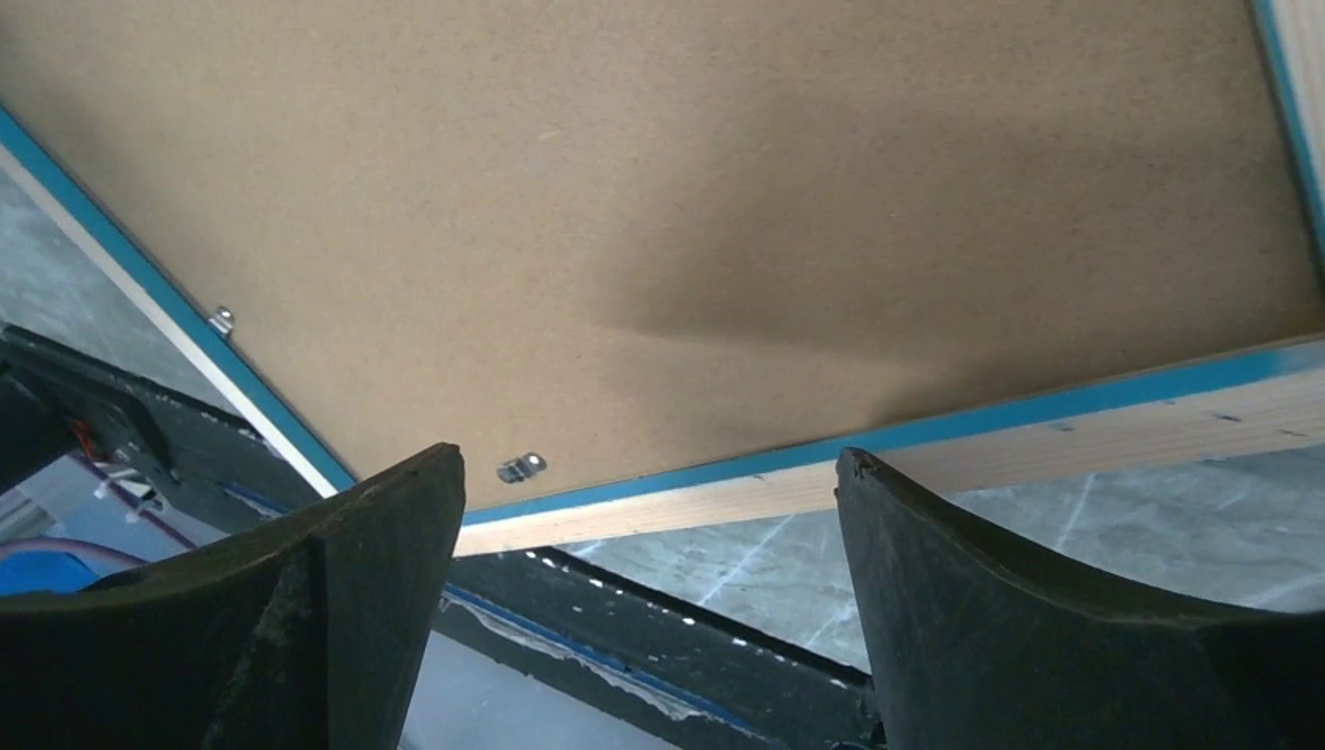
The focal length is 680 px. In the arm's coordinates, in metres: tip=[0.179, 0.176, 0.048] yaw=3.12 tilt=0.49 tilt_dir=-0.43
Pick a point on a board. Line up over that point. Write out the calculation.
Board: at (636, 238)
Going straight down, the gripper lands at: (709, 372)
Error right in the image ≈ -0.019 m
Error up in the image ≈ 0.034 m
Image right, in the arm's axes = (cos(yaw), sin(yaw)) = (cos(3.12), sin(3.12)) = (-1.000, 0.022)
Image up, in the arm's axes = (-sin(yaw), cos(yaw)) = (-0.022, -1.000)
Move = error right · image right + error up · image up = -0.019 · (-1.000, 0.022) + 0.034 · (-0.022, -1.000) = (0.018, -0.034) m
Goal = tip + move = (0.179, 0.176) + (0.018, -0.034) = (0.197, 0.142) m
Distance to move = √(0.018² + (-0.034)²) = 0.038 m
Lined up before the move (within 0.02 m)? 0.038 ≥ 0.02, so no
